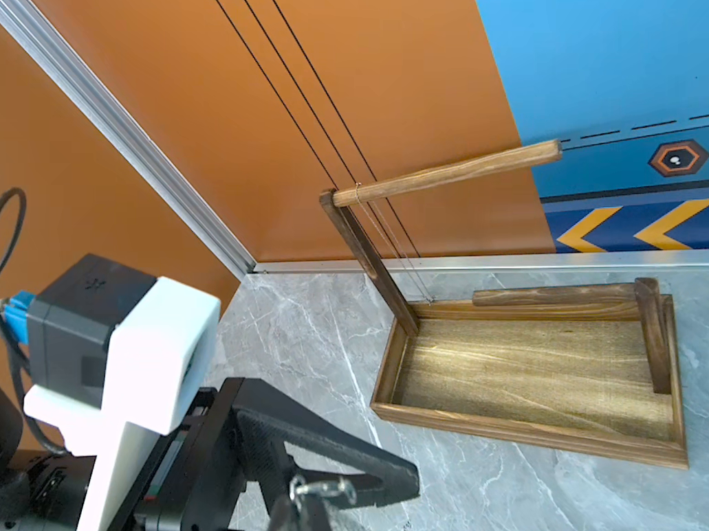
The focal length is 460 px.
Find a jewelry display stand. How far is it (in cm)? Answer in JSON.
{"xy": [525, 430], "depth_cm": 46.4}
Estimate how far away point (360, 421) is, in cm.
61.3
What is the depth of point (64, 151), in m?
0.774
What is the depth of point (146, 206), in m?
0.877
